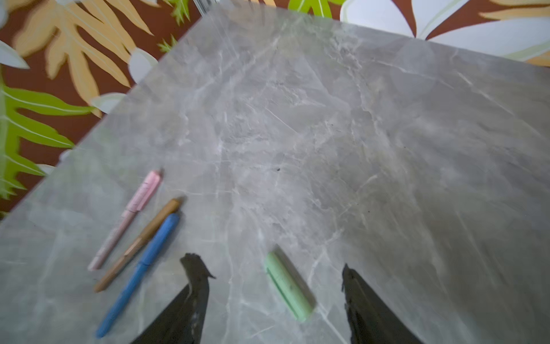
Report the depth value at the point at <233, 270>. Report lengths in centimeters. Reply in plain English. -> I'd estimate 19.9 cm.
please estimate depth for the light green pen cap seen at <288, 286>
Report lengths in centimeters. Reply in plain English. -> The light green pen cap seen at <288, 286> sits about 17.0 cm away.
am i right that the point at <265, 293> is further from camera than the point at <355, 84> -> No.
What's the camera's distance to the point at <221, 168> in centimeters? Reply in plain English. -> Maybe 25.3 cm.
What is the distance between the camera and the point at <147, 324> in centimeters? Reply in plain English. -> It's 20.4 cm away.
